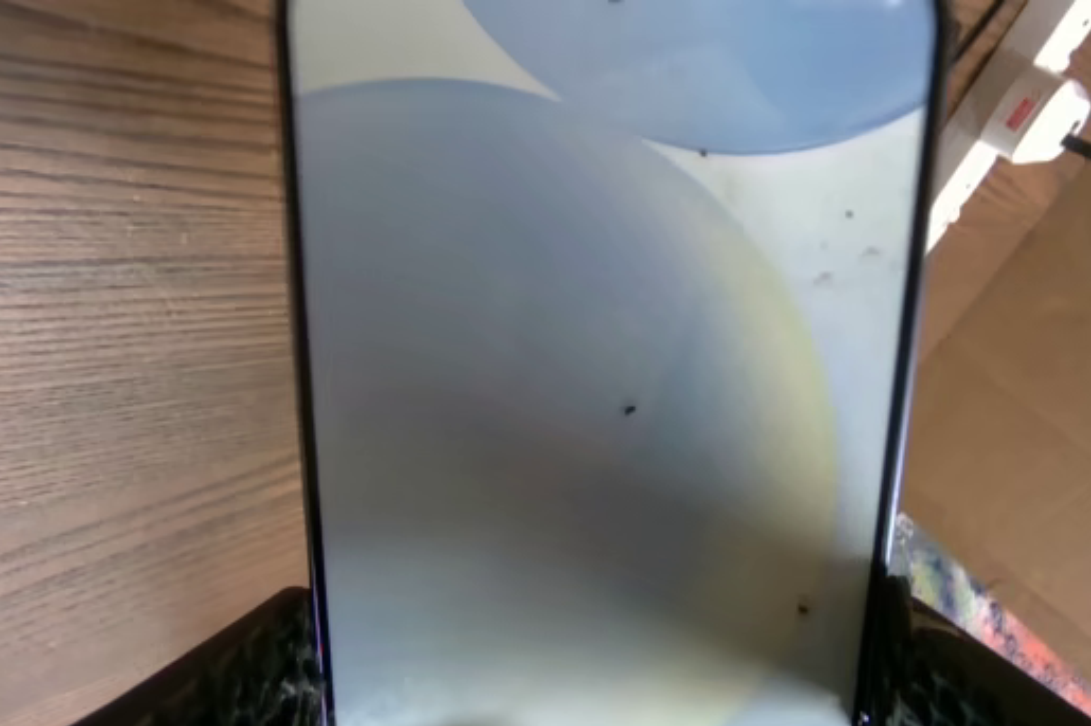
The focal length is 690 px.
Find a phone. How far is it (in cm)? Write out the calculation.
Position in the image: (611, 178)
Edges: (299, 380), (909, 380)
Size in the image = 909 - 299 = 610 px
Physical size ≈ 7.2 cm
Distance from the camera = focal length · physical size / size in the image = 690 · 7.2 / 610 = 8.1 cm
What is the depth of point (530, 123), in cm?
7.4
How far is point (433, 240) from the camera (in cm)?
7.7
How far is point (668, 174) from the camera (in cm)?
7.6
